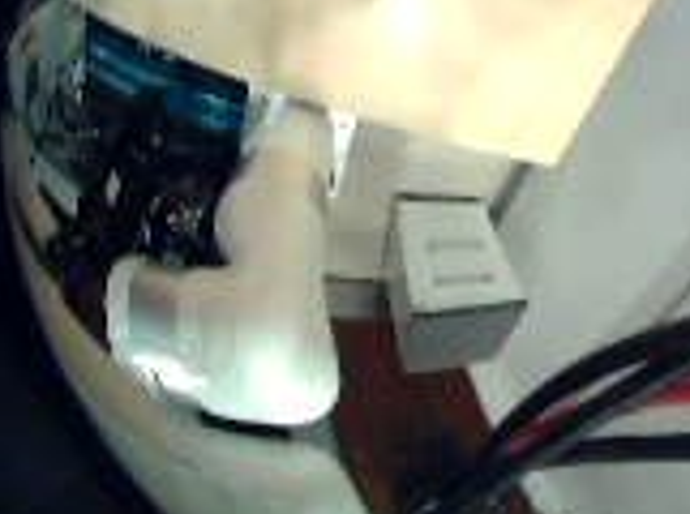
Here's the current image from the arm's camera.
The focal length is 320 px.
Query: distance from camera to the surface at [550, 220]?
Result: 99.2cm
Query: Estimate the real-world distance between the surface at [512, 113] and the surface at [443, 237].
Result: 93.0cm
Query: please estimate depth for the surface at [512, 113]
Result: 33.1cm
